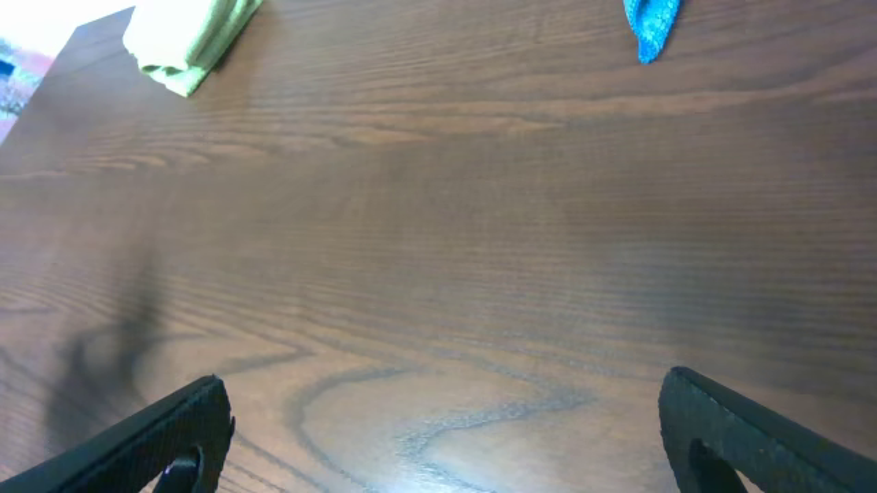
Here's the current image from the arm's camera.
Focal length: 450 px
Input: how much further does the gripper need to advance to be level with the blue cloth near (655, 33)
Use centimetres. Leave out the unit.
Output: 25.5
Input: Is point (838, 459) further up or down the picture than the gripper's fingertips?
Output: down
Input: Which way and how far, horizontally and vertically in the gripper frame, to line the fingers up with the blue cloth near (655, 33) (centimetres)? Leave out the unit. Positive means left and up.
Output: (-14.6, 7.7)
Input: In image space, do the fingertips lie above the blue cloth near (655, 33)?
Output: no
